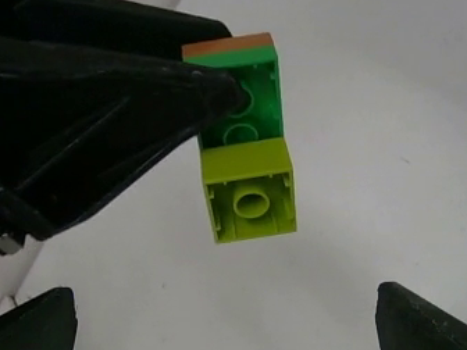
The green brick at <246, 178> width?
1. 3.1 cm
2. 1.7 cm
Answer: 1. 3.1 cm
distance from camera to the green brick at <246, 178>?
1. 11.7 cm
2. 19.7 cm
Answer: 2. 19.7 cm
